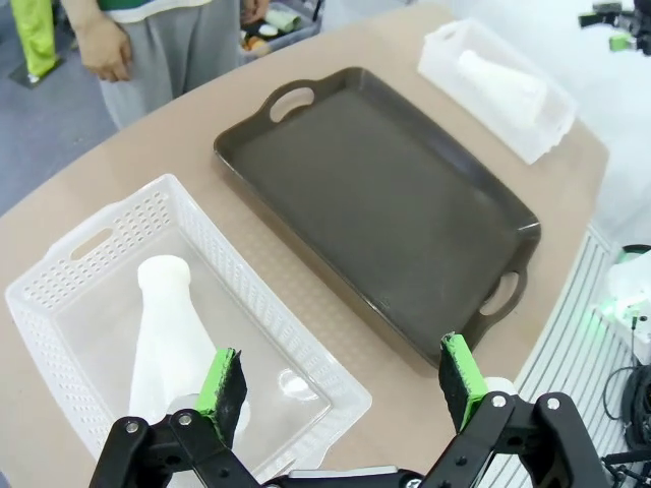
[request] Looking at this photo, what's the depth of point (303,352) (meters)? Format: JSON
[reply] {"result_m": 0.322}
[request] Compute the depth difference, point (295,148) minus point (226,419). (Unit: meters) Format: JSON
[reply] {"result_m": 0.360}
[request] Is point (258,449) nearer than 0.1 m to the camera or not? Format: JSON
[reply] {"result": false}
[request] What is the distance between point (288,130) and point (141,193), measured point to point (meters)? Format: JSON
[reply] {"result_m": 0.230}
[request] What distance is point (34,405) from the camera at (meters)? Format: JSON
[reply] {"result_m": 0.276}
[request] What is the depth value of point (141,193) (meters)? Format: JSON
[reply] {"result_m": 0.318}
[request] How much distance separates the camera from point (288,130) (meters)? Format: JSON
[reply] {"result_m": 0.479}
